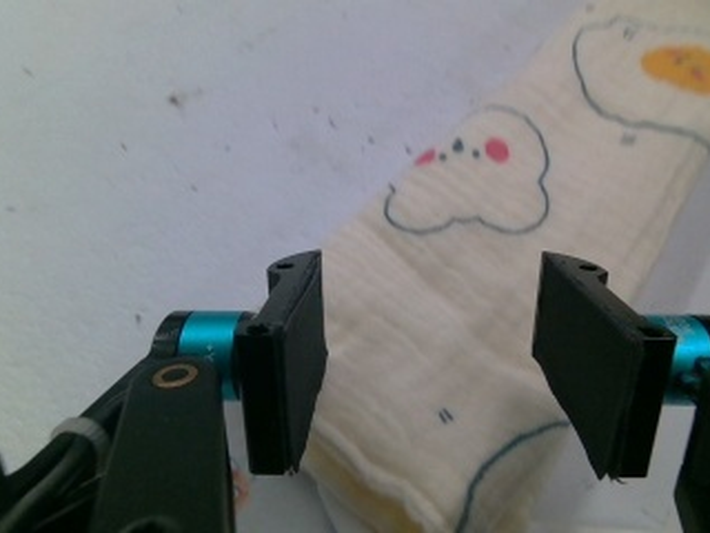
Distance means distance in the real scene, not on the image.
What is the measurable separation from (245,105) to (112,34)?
0.231 ft

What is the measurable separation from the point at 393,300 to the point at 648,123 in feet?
0.376

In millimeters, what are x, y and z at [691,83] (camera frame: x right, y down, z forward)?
(121, -66, 164)

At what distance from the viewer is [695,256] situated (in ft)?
0.514

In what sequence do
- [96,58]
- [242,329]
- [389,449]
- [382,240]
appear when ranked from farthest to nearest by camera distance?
[96,58]
[382,240]
[389,449]
[242,329]

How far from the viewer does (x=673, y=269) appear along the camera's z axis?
154mm

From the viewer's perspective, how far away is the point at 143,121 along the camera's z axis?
17.8 centimetres

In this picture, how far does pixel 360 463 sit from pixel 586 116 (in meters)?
0.130

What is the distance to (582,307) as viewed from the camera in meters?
0.078

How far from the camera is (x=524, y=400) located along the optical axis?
0.096 meters

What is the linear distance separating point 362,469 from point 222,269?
0.075m

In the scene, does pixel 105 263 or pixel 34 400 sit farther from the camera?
pixel 105 263

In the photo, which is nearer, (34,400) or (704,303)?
(34,400)

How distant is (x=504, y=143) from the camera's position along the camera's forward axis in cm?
14.9

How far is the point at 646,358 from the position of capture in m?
0.064

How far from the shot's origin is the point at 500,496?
8.9cm

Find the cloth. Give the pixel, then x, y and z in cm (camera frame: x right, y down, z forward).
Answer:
(469,223), at (3.0, -1.1, 12.4)

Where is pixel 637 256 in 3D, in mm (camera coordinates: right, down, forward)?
(75, -3, 123)
